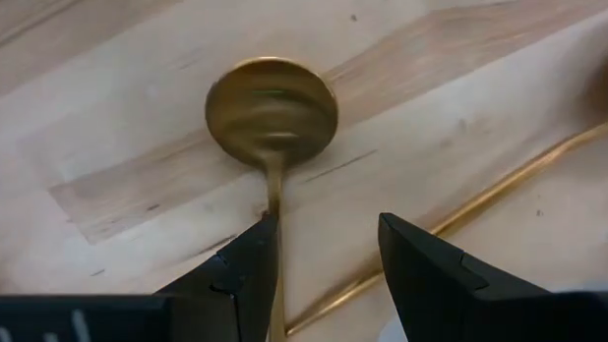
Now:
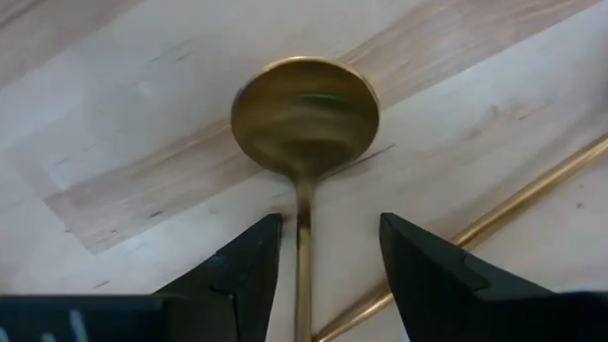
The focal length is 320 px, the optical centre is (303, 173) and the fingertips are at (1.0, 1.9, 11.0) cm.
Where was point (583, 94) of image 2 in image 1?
[538, 113]
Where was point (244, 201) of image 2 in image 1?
[232, 198]
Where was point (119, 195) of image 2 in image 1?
[120, 188]
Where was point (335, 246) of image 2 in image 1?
[310, 240]
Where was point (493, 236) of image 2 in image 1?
[454, 236]
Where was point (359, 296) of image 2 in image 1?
[329, 288]
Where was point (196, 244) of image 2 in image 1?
[189, 236]
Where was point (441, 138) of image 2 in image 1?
[415, 146]
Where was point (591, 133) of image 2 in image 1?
[544, 146]
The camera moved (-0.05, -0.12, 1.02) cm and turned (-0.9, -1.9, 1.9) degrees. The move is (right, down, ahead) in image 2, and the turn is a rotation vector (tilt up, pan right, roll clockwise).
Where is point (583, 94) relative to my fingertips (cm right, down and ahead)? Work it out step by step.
In image 1: (538, 113)
Lens distortion: small
Without the rotation = (538, 113) rotated by (0.9, 1.9, -1.9) degrees = (553, 98)
Shift in x = 553 - 583 = -30 px
Pixels from centre = 553 - 303 = 250 px
Depth = (focal length · move right - pixels from centre · move ahead) / shift = (320 · (-0.05) - 250 · 1.02) / (-30) = (-16 - 255) / (-30) = -271 / (-30) = 9.0 cm
Right of the camera ≈ 8.1 cm
Down from the camera ≈ -2.3 cm
Offset = (right, down, depth) - fingertips = (8.1, -2.3, 9.0) - (1.0, 1.9, 11.0) = (7.1, -4.2, -2.0) cm
Would closing now pinch that exact spot? no
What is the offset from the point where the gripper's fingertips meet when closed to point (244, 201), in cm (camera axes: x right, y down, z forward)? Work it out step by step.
In image 1: (232, 198)
Lens distortion: small
Without the rotation = (232, 198) rotated by (0.9, 1.9, -1.9) degrees = (244, 195)
Shift in y = 195 - 201 = -6 px, too small to triangulate
Depth by eye ≈ 10.1 cm
Right of the camera = (x - centre x) · depth / focal length = (244 - 303) · 10.1 / 320 = -1.9 cm
Down from the camera = (y - centre y) · depth / focal length = (201 - 173) · 10.1 / 320 = 0.9 cm
Offset = (right, down, depth) - fingertips = (-1.9, 0.9, 10.1) - (1.0, 1.9, 11.0) = (-2.9, -1.0, -0.9) cm
Would closing now pinch that exact spot? maybe
